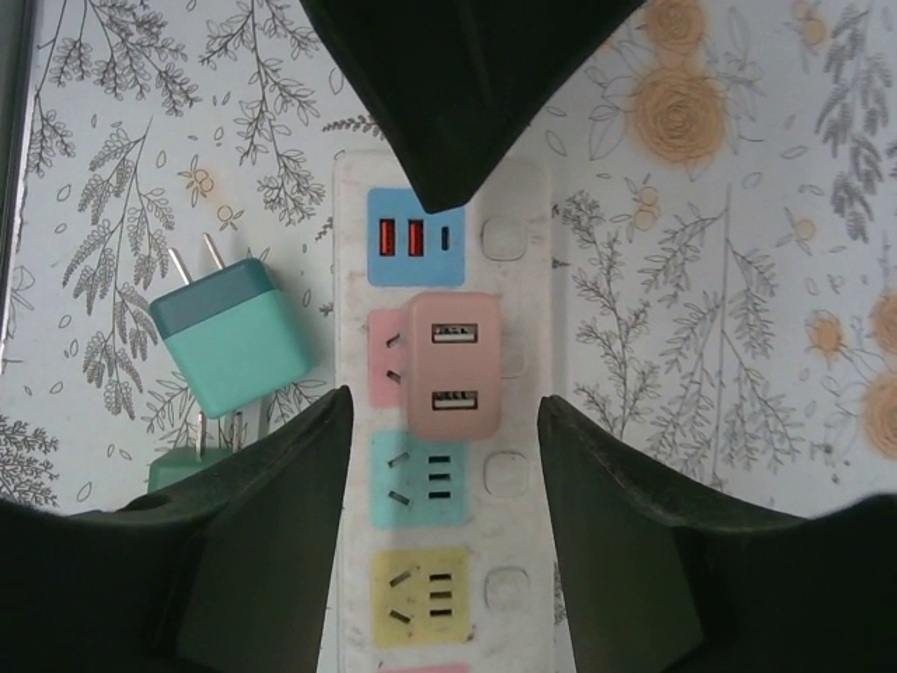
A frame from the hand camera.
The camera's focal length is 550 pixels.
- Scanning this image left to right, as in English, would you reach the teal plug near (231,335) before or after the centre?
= before
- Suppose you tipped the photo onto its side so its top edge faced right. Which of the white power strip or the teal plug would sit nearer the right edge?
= the teal plug
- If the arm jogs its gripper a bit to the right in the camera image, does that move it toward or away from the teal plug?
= away from
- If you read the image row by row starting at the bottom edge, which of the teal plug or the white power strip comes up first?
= the white power strip
